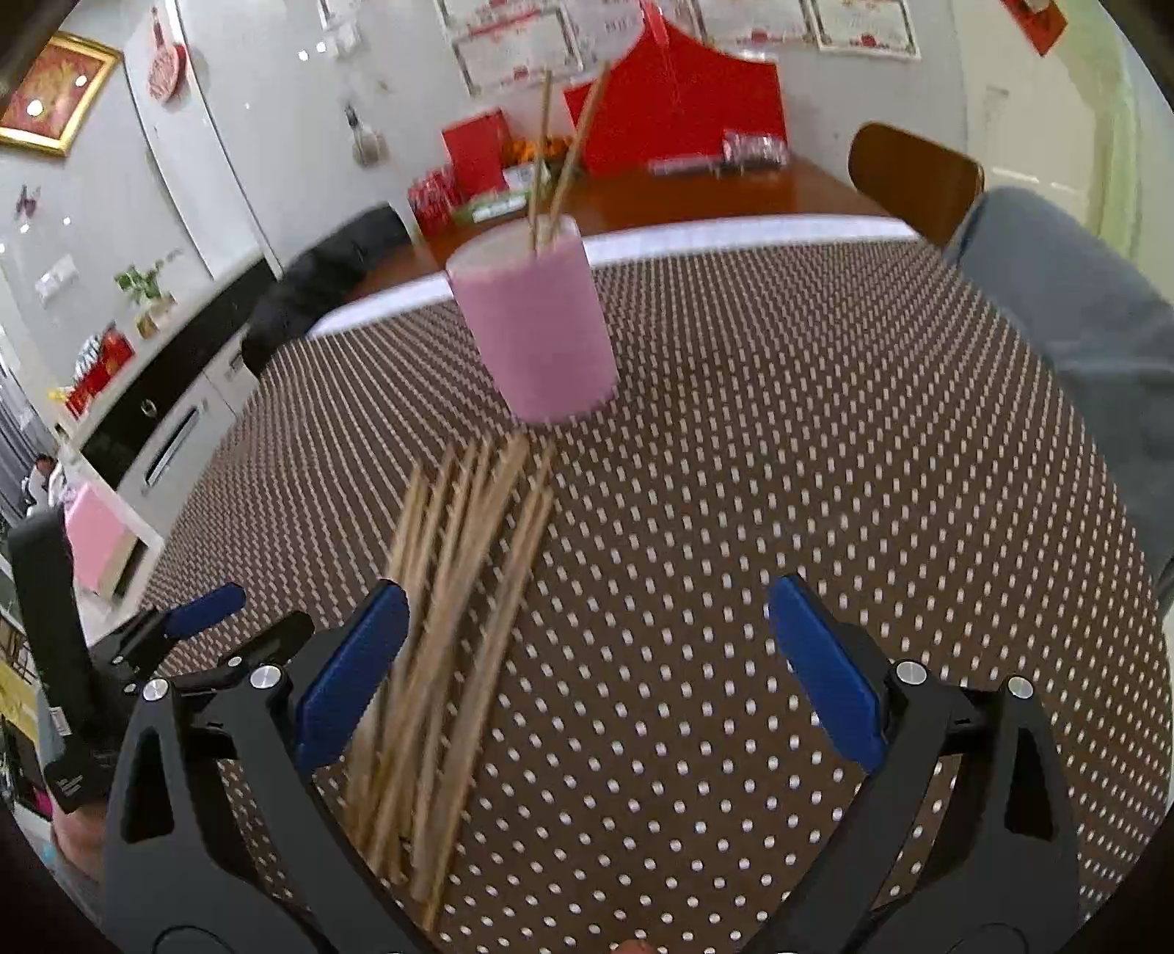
### With respect to the camera, is the red box at pixel (475, 144) moved farther or closer when it's brought to the pink cup?
closer

### With fingers that open to 5 centimeters, is the pink cup too wide for the gripper to close around it? Yes or no?
Yes.

### With respect to the camera, is the red box at pixel (475, 144) moved farther or closer when it's brought to the brown dotted cloth at pixel (837, 415)?
closer

### Does the brown dotted cloth at pixel (837, 415) appear to the left or to the right of the pink cup in the frame?
right

### Direction check: does moving the brown dotted cloth at pixel (837, 415) to the red box at pixel (475, 144) mean going left or right in the image?
left

